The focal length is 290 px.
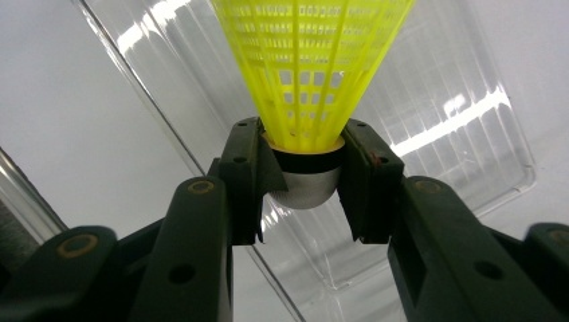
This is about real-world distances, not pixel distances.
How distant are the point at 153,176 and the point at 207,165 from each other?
3.3cm

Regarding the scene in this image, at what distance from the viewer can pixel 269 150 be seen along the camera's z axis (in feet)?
0.310

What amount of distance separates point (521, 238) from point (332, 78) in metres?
0.198

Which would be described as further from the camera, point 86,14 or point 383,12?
point 86,14

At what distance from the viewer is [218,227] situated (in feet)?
0.206

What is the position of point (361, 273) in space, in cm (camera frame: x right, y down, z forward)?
(5.1, 7.5, 19.4)

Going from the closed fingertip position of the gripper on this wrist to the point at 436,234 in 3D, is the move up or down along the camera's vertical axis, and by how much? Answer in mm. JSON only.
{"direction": "down", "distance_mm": 20}

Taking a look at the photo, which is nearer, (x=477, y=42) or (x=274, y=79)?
(x=274, y=79)

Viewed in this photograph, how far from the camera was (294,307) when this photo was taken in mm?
197

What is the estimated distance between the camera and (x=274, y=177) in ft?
0.311

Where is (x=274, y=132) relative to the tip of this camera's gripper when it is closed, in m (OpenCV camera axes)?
(-0.008, -0.005, -0.014)

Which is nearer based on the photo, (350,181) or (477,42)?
(350,181)

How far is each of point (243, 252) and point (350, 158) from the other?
0.119 metres

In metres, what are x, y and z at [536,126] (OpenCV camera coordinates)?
(0.154, -0.021, 0.177)

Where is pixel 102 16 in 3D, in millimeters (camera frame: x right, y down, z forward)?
(-97, -77, 153)

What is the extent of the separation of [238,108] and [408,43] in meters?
0.102

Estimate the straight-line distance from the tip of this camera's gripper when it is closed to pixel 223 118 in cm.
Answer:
7.5

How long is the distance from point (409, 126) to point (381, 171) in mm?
106

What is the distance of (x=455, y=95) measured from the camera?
17.0 centimetres

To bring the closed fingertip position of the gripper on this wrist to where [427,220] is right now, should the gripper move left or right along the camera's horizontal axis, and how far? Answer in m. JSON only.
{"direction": "right", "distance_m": 0.027}

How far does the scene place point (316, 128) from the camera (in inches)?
3.55

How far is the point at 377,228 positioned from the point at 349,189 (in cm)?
1.6

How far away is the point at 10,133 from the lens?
6.49 inches

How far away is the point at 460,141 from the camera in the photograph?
0.580 feet

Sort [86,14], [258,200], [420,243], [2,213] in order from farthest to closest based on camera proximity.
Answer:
[2,213] → [86,14] → [258,200] → [420,243]

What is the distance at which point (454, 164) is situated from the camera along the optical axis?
0.590 feet

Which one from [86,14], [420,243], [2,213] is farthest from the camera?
[2,213]
